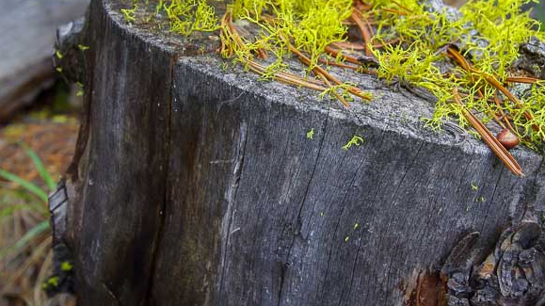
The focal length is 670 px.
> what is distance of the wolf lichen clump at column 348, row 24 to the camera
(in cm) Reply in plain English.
I'd say 31.4 cm.
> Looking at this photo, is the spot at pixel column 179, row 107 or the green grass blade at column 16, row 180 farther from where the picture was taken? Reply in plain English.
Farther: the green grass blade at column 16, row 180
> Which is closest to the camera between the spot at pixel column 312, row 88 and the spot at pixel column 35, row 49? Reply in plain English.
It looks like the spot at pixel column 312, row 88 is nearer.
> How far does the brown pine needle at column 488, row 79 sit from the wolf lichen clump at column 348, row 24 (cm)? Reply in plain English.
Roughly 7.1 cm in a straight line.
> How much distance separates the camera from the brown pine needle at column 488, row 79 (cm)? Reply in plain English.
Looks like 28.9 cm.
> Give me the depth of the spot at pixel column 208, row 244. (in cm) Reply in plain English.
Somewhere near 29.5 cm.
